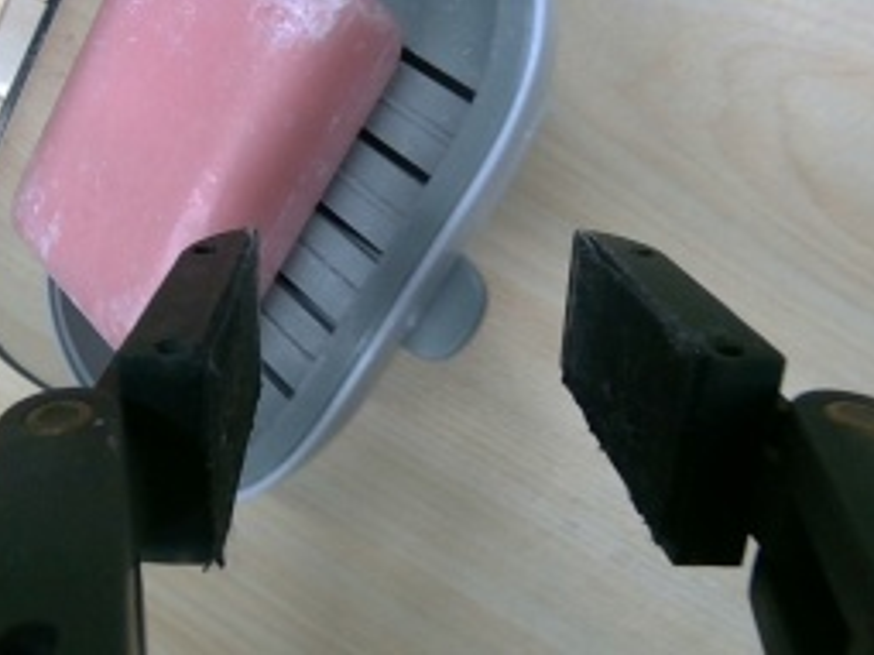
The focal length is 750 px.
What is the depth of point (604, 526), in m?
0.19
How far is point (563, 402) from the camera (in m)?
0.18
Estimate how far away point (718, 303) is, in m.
0.08
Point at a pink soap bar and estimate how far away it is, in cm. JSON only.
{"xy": [238, 53], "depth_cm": 13.1}
